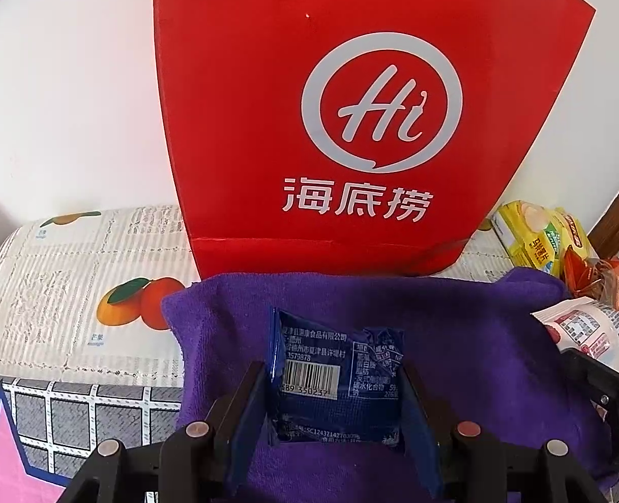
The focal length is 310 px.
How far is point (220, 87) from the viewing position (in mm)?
130

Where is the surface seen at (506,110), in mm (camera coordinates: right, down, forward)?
(110, -86, 140)

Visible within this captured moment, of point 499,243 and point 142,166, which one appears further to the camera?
point 499,243

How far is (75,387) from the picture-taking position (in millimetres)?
162

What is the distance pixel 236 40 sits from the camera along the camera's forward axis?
0.367 feet

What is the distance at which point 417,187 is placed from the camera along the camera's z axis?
0.184 metres

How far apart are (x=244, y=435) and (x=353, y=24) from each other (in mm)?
158

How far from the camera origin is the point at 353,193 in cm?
18.8

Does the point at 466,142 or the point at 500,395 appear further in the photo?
the point at 500,395

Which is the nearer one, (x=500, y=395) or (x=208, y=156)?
(x=208, y=156)

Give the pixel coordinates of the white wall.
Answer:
(58, 89)

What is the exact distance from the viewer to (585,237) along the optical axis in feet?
1.003

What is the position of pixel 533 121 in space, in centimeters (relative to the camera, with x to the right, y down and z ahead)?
(13.5, -8.7, 14.6)

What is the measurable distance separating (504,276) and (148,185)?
14.73 inches

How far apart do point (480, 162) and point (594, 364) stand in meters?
0.136

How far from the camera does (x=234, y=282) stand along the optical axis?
0.669 ft

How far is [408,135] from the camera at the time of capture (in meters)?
0.155

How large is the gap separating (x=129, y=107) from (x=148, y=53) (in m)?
0.052
